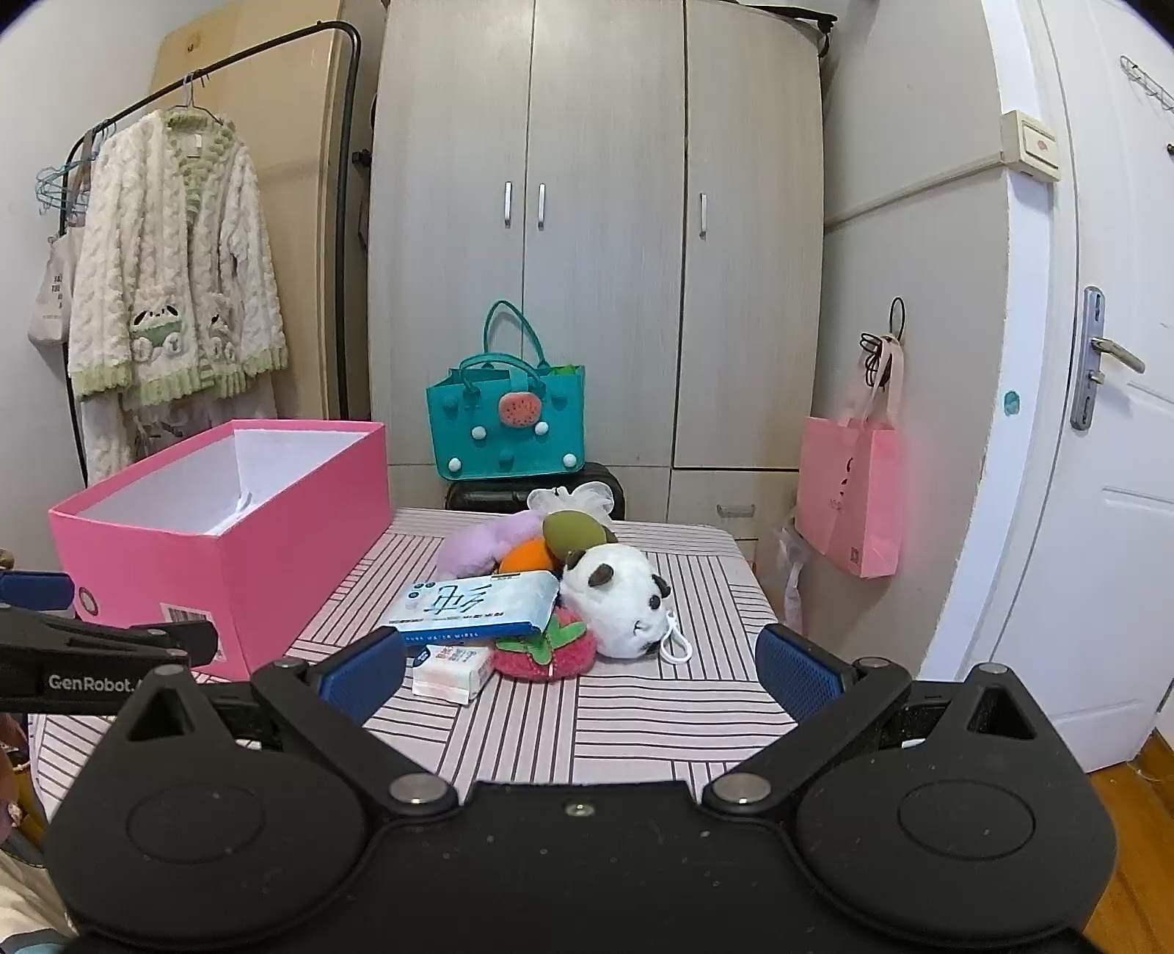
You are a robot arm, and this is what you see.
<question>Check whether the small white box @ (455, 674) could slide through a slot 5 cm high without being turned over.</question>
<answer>yes</answer>
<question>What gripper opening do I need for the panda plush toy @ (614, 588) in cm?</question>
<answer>Probably around 5.9 cm.</answer>
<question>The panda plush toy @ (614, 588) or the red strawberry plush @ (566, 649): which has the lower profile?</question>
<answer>It's the red strawberry plush.</answer>
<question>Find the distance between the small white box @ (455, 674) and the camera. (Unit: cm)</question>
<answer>I'd say 31.8 cm.</answer>
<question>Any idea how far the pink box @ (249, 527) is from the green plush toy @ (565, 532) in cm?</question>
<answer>Around 22.4 cm, point to point.</answer>
